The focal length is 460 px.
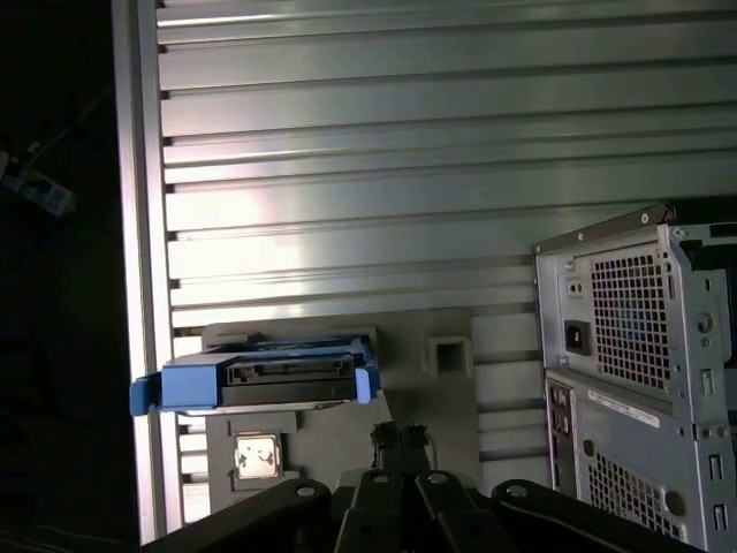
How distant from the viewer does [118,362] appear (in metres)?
1.164

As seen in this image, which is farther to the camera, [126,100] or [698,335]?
[126,100]

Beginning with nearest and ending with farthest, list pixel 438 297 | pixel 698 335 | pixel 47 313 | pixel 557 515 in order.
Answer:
1. pixel 557 515
2. pixel 698 335
3. pixel 438 297
4. pixel 47 313

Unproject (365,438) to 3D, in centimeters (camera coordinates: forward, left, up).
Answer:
(36.2, 0.2, -12.4)

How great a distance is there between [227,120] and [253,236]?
0.100m

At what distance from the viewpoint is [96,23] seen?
3.969 feet

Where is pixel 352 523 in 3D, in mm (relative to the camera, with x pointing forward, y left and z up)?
(86, 3, -46)

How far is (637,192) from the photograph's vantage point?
37.9 cm

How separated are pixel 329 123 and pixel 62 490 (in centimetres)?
127.0

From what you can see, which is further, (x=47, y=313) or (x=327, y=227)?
(x=47, y=313)

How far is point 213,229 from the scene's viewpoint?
1.231 ft

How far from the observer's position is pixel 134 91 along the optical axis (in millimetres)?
377

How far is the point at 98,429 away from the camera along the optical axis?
115.9 cm

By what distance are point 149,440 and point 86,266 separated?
3.247 feet

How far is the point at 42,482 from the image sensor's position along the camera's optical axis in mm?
1155

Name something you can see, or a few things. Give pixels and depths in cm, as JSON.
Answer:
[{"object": "grey holder", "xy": [327, 427], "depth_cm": 36.2}, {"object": "disk", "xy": [271, 384], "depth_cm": 21.8}]

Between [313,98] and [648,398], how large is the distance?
12.72 inches

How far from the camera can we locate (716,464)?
201mm
